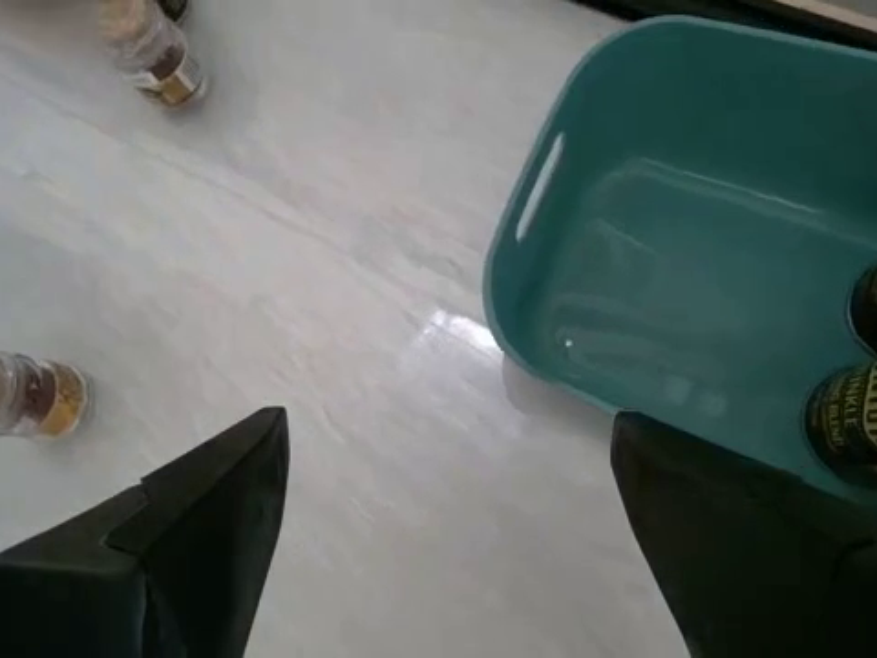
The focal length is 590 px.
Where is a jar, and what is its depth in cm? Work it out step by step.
Pixel: (11, 393)
Opposite edges: (12, 433), (18, 355)
Span in pixels = sqrt((18 - 12)^2 + (433 - 355)^2) = 78 px
Physical span ≈ 3.8 cm
Depth = focal length * physical span / span in pixels = 590 * 3.8 / 78 = 28.7 cm
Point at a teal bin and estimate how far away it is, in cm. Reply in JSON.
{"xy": [753, 154], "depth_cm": 26.0}
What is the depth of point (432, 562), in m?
0.26
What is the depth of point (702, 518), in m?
0.08
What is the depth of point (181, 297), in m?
0.33
